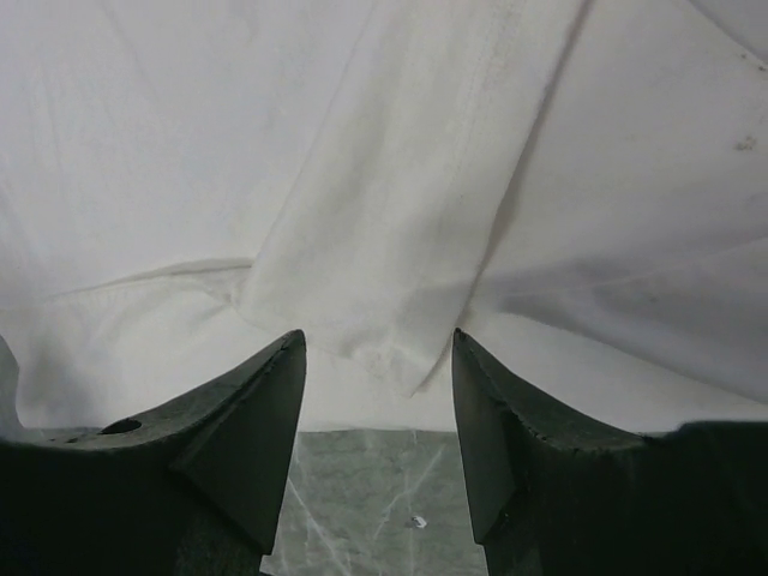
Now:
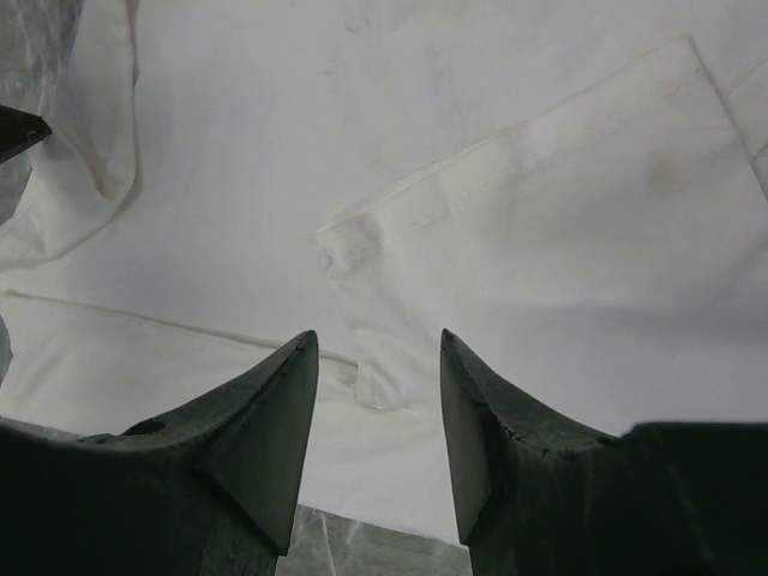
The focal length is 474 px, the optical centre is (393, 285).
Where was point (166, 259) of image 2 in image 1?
[69, 220]
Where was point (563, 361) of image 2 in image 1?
[397, 163]
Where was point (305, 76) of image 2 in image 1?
out of view
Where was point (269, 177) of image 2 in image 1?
[102, 88]
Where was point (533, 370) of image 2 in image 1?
[374, 188]
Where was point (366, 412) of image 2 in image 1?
[258, 308]
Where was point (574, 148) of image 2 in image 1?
out of view
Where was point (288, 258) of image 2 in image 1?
[145, 168]
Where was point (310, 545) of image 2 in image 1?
hidden
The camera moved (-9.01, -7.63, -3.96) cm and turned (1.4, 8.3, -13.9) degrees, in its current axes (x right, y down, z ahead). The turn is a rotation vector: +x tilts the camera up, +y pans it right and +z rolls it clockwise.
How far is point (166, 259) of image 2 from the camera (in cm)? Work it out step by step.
Same point in image 1: (69, 220)
Lens distortion: small
Without the rotation = (69, 220) rotated by (-1.4, -8.3, 13.9) degrees = (-13, 131)
Shift in x = -13 − 166 = -179 px
Pixels from centre = -13 − 393 = -406 px
Depth = (focal length × move right − pixels from centre × move ahead) ÷ shift = (474 × (-9.01) − (-406) × (-3.96)) ÷ (-179) = (-4270.74 − 1607.76) ÷ (-179) = -5878.5 ÷ (-179) = 32.8 cm
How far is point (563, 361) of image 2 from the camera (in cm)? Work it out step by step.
Same point in image 1: (397, 163)
Lens distortion: small
Without the rotation = (397, 163) rotated by (-1.4, -8.3, 13.9) degrees = (357, 171)
Shift in x = 357 − 563 = -206 px
Pixels from centre = 357 − 393 = -36 px
Depth = (focal length × move right − pixels from centre × move ahead) ÷ shift = (474 × (-9.01) − (-36) × (-3.96)) ÷ (-206) = (-4270.74 − 142.56) ÷ (-206) = -4413.3 ÷ (-206) = 21.4 cm
